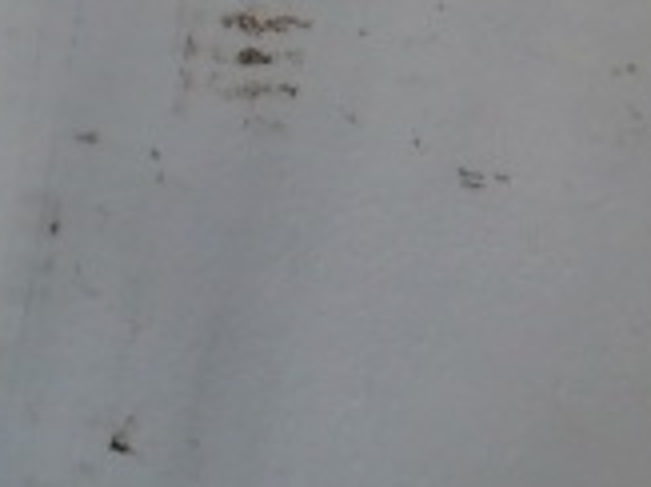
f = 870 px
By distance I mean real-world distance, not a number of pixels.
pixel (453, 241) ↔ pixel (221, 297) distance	7.7 centimeters.
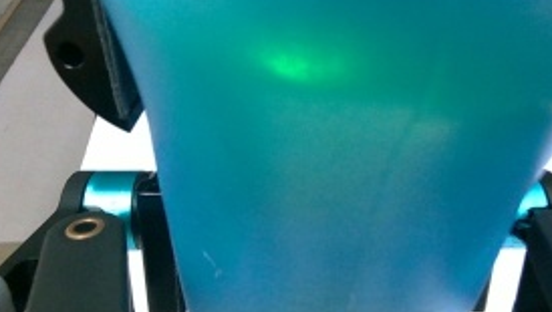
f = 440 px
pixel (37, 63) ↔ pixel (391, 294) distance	188.6 centimeters.
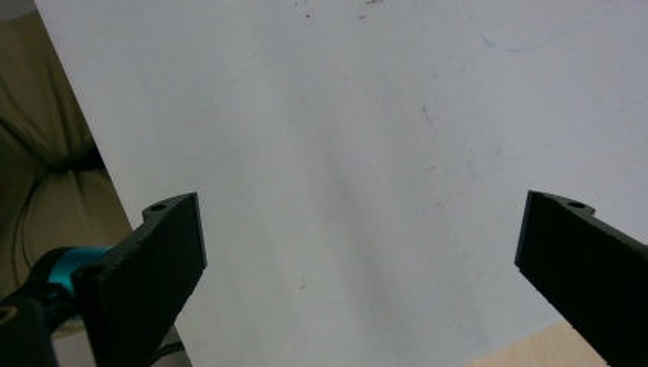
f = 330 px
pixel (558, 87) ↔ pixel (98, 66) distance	35.1 centimeters.
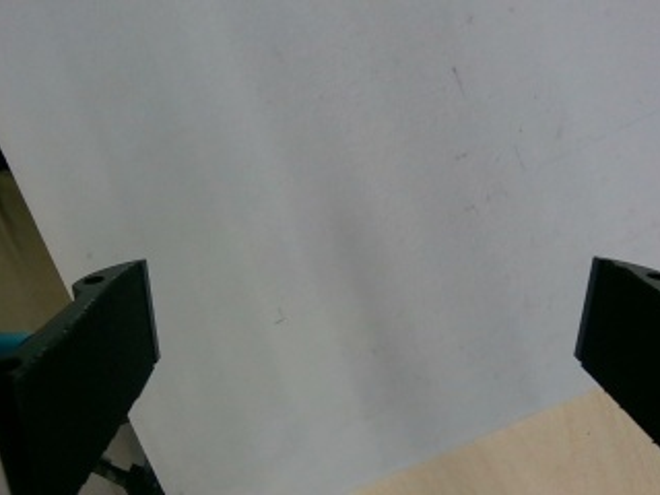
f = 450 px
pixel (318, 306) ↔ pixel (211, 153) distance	9.9 centimeters.
